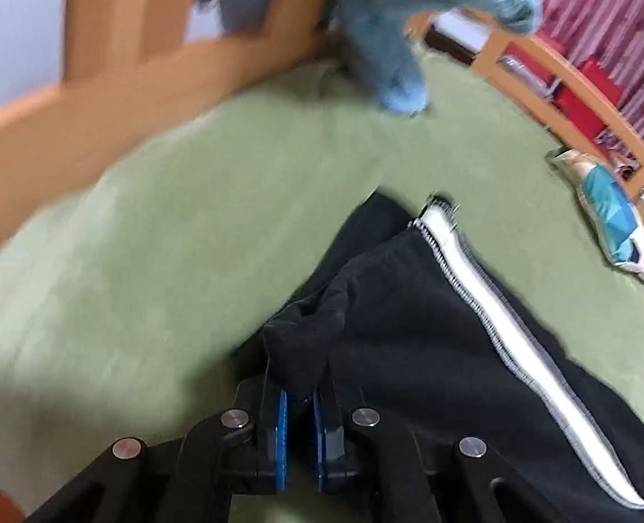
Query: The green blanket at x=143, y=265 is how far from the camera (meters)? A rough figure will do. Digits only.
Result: 0.17
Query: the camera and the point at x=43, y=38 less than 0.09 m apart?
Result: No
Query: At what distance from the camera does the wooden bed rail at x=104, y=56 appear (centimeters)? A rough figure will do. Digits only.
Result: 17
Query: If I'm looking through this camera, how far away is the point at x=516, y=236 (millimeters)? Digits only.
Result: 399
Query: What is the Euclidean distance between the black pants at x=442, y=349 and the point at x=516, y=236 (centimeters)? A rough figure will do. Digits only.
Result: 30
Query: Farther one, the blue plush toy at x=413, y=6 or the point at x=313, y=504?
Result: blue plush toy at x=413, y=6
